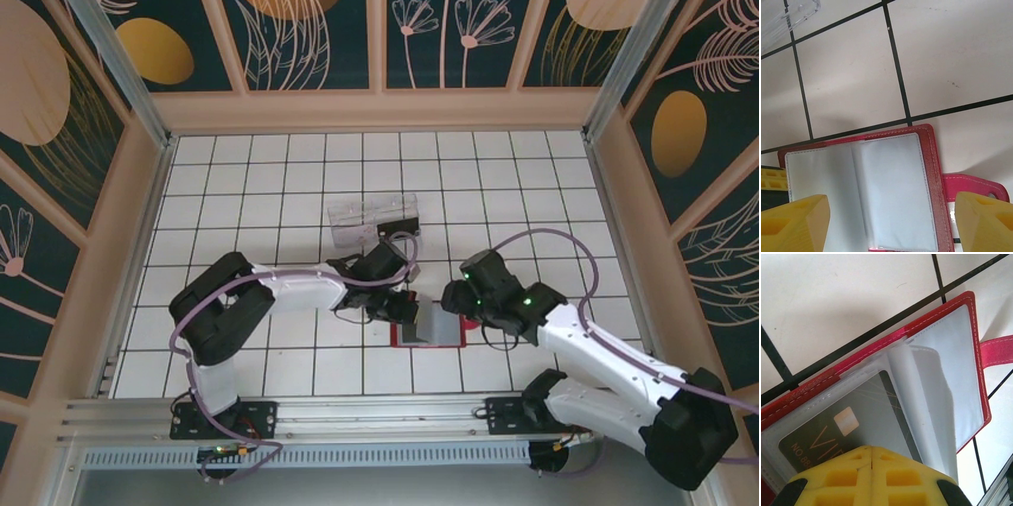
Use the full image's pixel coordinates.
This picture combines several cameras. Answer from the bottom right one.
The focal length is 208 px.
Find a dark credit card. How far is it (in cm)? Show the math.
Position in the image: (858, 424)
Edge pixels: (787, 460), (904, 415)
Span in the image = sqrt((904 - 787)^2 + (460 - 415)^2) = 125 px
Real span: about 6.1 cm
Distance = focal length * real span / span in the image = 208 * 6.1 / 125 = 10.2 cm
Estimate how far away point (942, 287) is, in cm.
12.1
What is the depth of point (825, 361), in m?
0.089
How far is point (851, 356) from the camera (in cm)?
9.4
